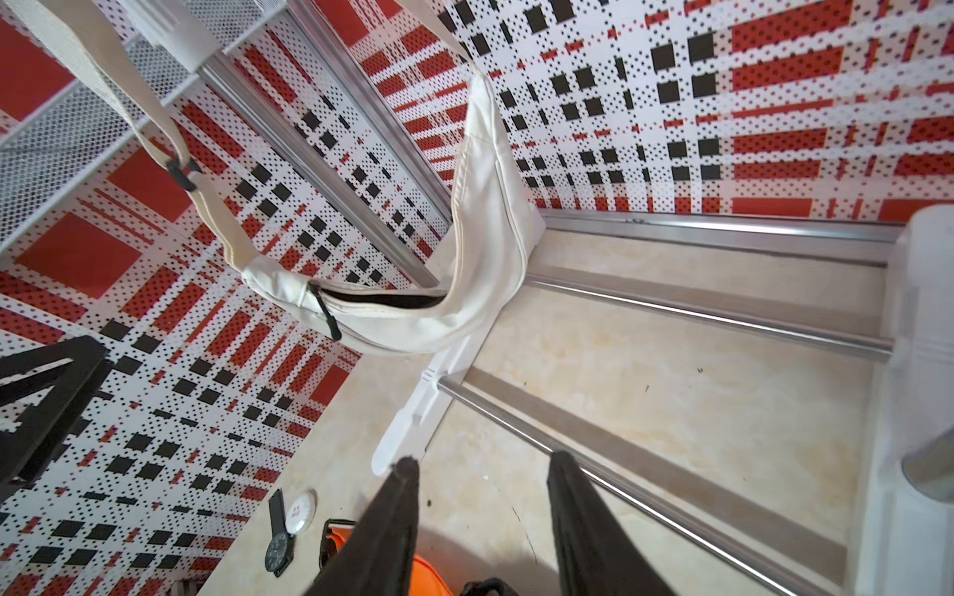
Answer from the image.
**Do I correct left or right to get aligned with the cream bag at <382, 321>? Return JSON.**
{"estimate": "left"}

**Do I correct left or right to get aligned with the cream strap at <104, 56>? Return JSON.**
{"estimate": "left"}

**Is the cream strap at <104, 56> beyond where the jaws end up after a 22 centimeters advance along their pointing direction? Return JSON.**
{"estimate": false}

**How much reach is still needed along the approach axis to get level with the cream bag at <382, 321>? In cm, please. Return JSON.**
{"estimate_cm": 17.5}

